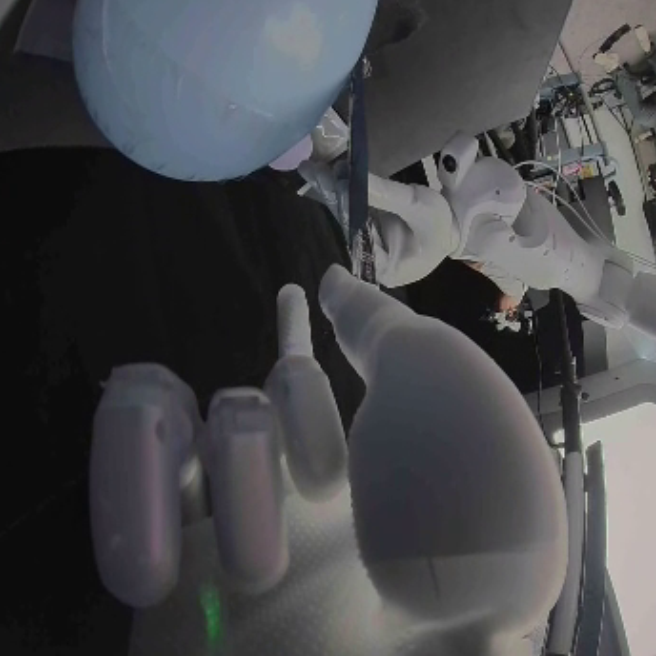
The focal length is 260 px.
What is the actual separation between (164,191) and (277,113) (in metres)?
0.774

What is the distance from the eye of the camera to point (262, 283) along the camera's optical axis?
0.961 meters

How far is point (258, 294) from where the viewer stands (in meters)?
0.928

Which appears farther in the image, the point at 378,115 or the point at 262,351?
the point at 262,351

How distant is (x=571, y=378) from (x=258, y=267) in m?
1.060

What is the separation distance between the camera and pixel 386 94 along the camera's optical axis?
36.5 cm

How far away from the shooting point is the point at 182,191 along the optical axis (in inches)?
28.33

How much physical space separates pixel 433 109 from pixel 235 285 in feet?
2.310

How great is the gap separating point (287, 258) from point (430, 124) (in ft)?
2.553

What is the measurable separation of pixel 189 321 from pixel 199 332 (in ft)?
0.124

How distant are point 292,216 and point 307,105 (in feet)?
3.965

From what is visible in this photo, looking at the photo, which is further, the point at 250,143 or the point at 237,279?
the point at 237,279

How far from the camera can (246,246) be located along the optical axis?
92.8 cm

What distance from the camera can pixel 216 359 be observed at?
0.715 m

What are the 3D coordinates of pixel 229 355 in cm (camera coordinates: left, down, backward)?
(30.3, 6.3, -75.9)

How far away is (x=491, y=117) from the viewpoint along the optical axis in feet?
1.502

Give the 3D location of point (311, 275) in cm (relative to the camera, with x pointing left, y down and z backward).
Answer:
(8.1, -20.9, -126.9)

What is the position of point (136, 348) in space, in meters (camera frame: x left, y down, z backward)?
(0.457, 0.026, -0.517)

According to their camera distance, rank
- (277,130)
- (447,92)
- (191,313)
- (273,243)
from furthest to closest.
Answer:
(273,243) > (191,313) > (447,92) > (277,130)

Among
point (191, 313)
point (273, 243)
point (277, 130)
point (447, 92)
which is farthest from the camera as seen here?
point (273, 243)

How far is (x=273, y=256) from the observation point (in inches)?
41.39

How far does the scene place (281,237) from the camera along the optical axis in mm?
1128
